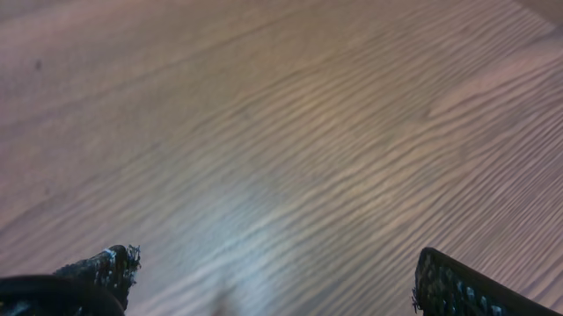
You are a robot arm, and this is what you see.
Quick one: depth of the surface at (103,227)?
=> roughly 0.232 meters
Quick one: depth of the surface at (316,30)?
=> roughly 0.349 meters
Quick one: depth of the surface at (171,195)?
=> roughly 0.247 meters
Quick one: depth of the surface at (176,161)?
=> roughly 0.262 meters
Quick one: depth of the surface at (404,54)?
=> roughly 0.336 meters
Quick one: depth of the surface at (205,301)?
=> roughly 0.211 meters
